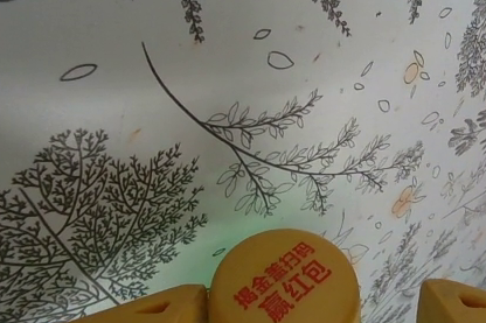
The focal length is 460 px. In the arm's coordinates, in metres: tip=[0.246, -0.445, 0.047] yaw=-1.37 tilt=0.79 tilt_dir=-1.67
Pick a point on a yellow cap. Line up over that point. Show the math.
Yellow cap: pixel (285, 302)
Where the gripper would land: (313, 304)
Offset right in the image ≈ -0.010 m
Offset up in the image ≈ 0.013 m
Image right, in the arm's axes = (cos(yaw), sin(yaw)) = (cos(-1.37), sin(-1.37)) = (0.199, -0.980)
Image up, in the arm's axes = (-sin(yaw), cos(yaw)) = (0.980, 0.199)
Move = offset right × image right + offset up × image up = -0.010 × (0.199, -0.980) + 0.013 × (0.980, 0.199) = (0.011, 0.012) m
Goal = tip + move = (0.246, -0.445) + (0.011, 0.012) = (0.257, -0.433) m
Distance to move = √(0.011² + 0.012²) = 0.016 m
Lined up before the move (within 0.02 m)? 0.016 < 0.02, so yes
